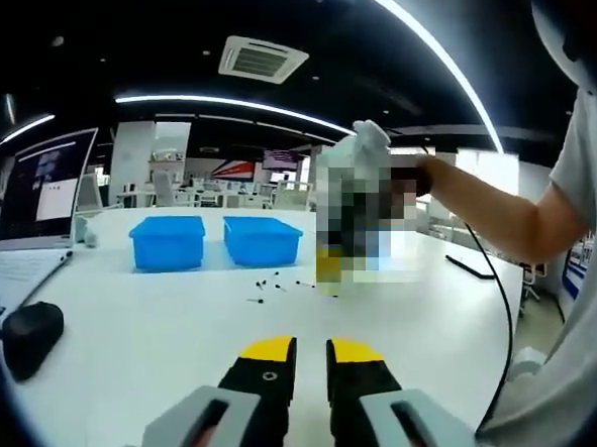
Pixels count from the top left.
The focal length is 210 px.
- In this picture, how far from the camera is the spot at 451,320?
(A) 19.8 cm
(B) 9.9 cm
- (A)
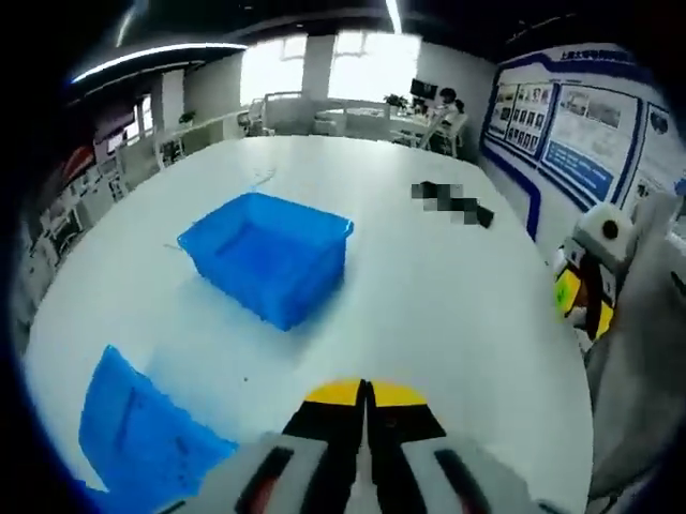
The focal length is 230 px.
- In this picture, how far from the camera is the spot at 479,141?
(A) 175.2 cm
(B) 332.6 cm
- (B)
